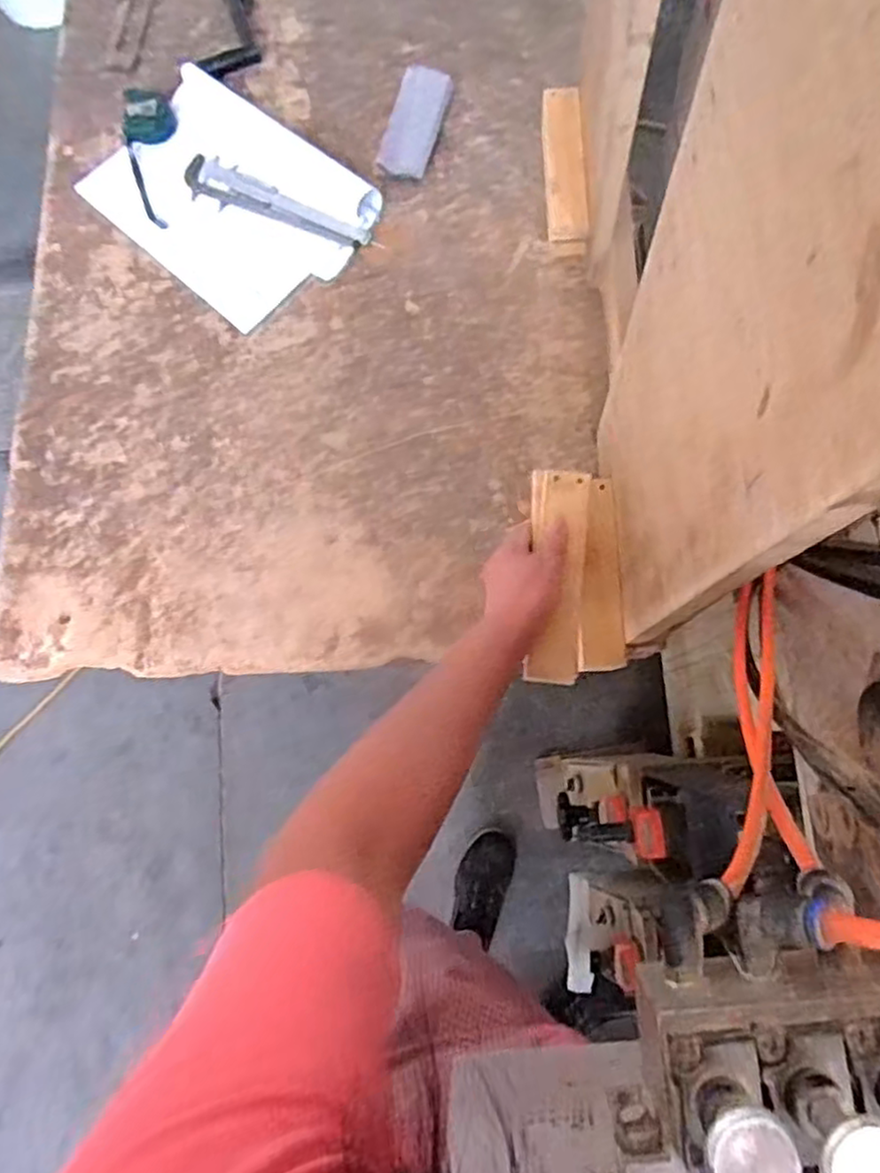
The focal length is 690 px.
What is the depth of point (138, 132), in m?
0.81
